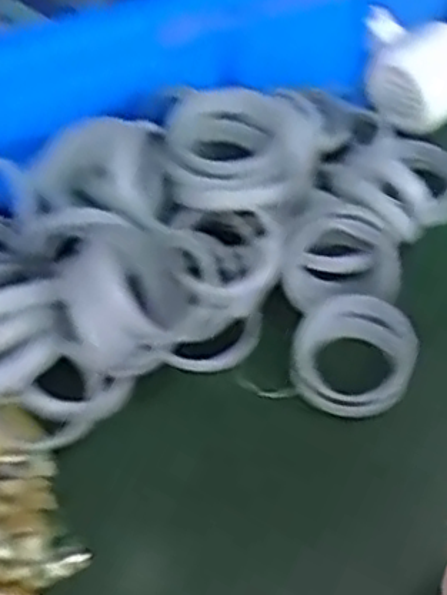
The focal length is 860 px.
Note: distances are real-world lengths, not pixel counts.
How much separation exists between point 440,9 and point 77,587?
439 millimetres

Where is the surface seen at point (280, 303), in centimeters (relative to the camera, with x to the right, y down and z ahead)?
(3.2, 0.4, 47.1)

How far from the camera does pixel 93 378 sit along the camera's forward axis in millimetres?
436

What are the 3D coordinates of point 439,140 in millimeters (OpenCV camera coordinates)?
(138, -100, 549)

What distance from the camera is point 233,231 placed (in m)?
0.47

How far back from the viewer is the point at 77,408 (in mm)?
431

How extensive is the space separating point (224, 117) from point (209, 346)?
0.414ft

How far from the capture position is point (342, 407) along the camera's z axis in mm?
434

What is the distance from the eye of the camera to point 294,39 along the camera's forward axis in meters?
0.53

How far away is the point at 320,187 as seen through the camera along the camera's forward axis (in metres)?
0.52

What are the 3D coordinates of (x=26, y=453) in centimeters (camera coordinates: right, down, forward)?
(-9.3, 7.5, 41.6)

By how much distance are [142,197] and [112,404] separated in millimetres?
107

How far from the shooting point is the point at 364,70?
0.58 meters

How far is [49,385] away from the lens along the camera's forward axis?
1.436 feet

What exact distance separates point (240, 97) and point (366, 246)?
107mm

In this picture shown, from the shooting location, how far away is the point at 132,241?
439 mm
